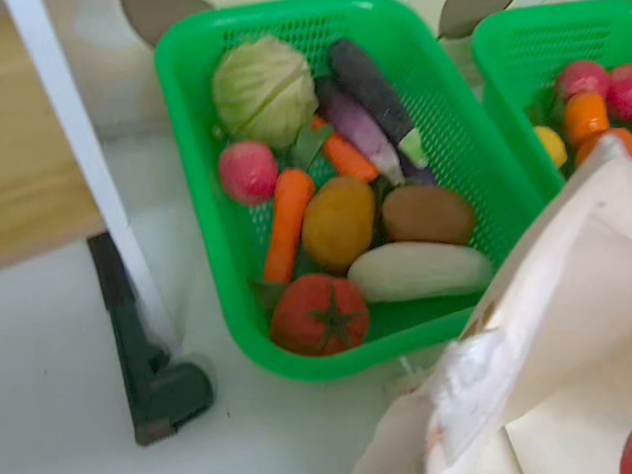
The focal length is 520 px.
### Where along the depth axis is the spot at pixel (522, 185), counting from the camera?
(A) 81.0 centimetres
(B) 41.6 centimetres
(B) 41.6 centimetres

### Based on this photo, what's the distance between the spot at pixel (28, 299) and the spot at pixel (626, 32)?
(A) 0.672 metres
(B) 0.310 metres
(A) 0.672 metres

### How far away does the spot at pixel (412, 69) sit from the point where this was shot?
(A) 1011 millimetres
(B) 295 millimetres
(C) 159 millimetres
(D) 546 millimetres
(D) 546 millimetres

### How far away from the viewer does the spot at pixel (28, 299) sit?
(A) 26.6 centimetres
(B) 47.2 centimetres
(B) 47.2 centimetres

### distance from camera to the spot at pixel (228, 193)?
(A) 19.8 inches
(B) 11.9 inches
(A) 19.8 inches

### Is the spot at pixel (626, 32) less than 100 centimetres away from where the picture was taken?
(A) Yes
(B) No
(A) Yes

